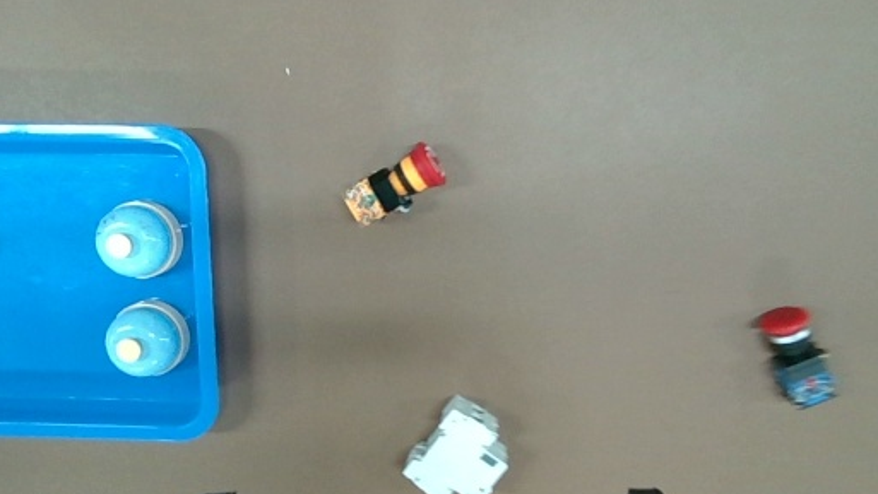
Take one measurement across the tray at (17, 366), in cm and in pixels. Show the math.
Real span ≈ 26.1 cm
Edge pixels: (71, 125), (71, 436)
Span in the image = 436 - 125 = 311 px
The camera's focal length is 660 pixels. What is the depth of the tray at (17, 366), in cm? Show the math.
Depth = focal length * real span / span in the image = 660 * 26.1 / 311 = 55.4 cm
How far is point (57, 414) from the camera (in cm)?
56.8
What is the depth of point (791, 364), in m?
0.535
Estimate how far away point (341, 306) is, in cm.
56.5
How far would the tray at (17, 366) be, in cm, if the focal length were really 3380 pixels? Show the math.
Depth = focal length * real span / span in the image = 3380 * 26.1 / 311 = 283.7 cm
